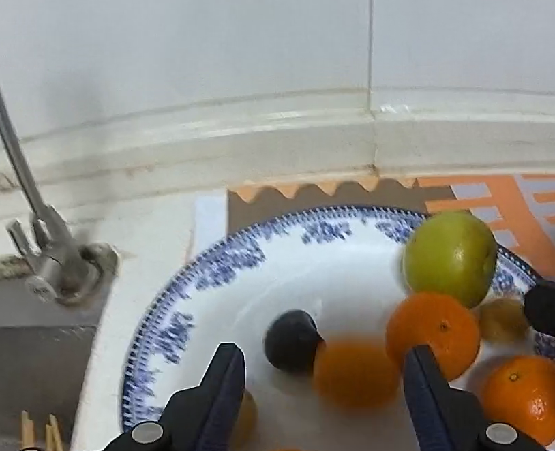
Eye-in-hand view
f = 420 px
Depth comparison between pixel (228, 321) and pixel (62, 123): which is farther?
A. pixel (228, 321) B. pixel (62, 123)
B.

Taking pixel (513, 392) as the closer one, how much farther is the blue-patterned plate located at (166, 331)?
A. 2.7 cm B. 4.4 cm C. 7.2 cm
C.

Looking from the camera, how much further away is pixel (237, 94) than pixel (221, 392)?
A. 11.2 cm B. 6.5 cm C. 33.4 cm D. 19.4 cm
D.

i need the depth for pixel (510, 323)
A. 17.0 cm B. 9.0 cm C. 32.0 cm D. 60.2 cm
A.

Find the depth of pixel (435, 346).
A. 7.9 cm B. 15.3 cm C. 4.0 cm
B.

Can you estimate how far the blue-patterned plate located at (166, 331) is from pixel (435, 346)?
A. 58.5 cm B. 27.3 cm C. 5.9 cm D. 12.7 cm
D.

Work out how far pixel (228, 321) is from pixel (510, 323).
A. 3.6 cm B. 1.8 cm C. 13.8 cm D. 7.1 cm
C.

